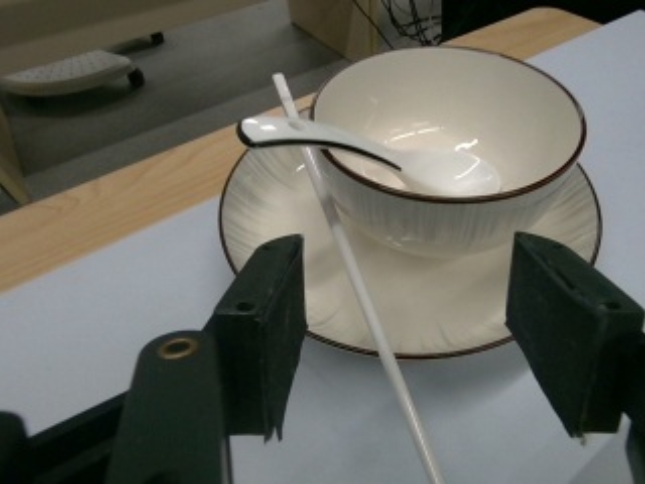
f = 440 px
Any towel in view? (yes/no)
no

Compare pixel x=462, y=186 with pixel x=265, y=422: which one is closer to the camera?
pixel x=265, y=422

Locate a white stick with one point.
x=357, y=283

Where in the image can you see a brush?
can't see any brush

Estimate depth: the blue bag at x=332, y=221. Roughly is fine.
not in the image

